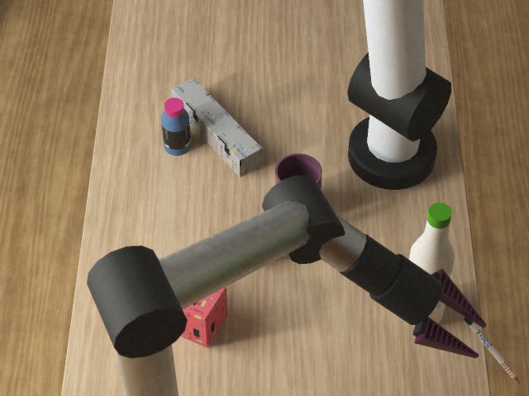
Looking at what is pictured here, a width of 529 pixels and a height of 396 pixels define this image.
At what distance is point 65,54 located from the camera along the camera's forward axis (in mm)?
3338

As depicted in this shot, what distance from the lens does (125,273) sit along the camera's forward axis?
3.467 ft

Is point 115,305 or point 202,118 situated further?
point 202,118

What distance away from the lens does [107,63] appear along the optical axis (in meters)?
2.06

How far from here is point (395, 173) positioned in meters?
1.86

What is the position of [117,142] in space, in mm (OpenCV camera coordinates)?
(-235, -89, 1952)

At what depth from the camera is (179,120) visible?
1.88 meters

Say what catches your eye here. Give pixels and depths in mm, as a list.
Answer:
- pencil [491, 348]: 1435 mm
- bottle [175, 128]: 1883 mm

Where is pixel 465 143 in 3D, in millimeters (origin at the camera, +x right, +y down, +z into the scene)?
(518, -141, 3131)

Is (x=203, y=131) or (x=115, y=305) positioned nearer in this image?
(x=115, y=305)

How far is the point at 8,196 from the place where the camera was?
3.02 metres

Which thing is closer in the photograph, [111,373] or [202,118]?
[111,373]

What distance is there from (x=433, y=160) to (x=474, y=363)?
348 millimetres

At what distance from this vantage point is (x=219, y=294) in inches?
66.09

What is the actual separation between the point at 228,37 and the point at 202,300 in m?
0.60

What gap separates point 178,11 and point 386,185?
53.2 cm

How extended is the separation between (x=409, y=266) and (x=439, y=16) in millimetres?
870

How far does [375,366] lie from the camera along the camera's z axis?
5.546 ft
